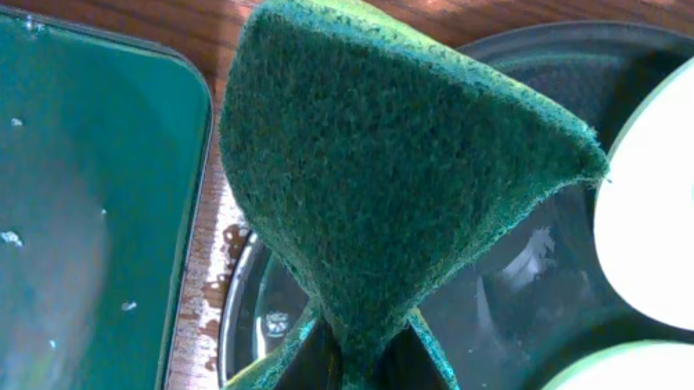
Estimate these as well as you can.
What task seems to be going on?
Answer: Wiping or cleaning up with a sponge
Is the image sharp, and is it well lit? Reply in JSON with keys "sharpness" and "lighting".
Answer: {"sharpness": "slightly soft", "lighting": "adequate, with some reflections"}
depth check: the rectangular dark-green tray at (40, 203) beyond the spot at (491, 129)?
Answer: Yes.
Which sits closer to the camera, the spot at (60, 311) or the spot at (630, 360), in this frame?
Answer: spot at (60, 311)
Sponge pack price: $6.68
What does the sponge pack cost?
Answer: The sponge pack costs $6.68.
distance camera the green sponge at (387, 163)
Report lengths in centimetres. Digits only.
Answer: 7.3
I'd like the distance from the camera to the black tray at (524, 300). Report lengths in centimetres. Digits only.
Answer: 26.5
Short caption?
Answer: Gripper holding a green sponge
